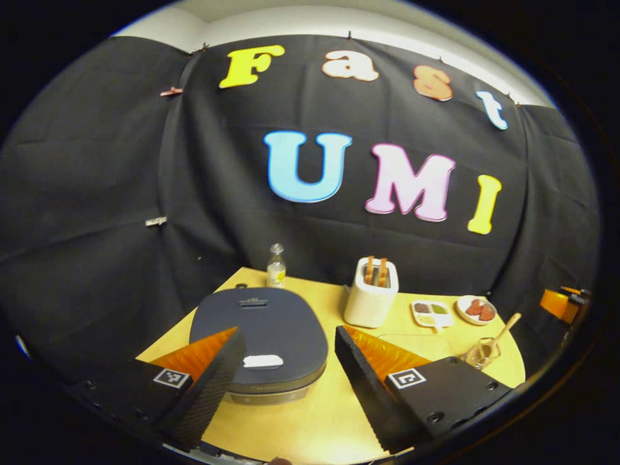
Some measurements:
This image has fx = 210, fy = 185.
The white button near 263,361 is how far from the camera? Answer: Approximately 9.0 inches
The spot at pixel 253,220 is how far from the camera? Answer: Approximately 30.4 inches
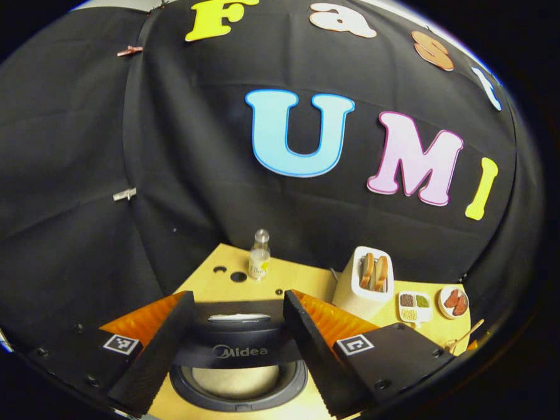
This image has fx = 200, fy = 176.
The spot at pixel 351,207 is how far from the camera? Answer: Approximately 24.5 inches
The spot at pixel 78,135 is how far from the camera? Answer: Approximately 13.7 inches
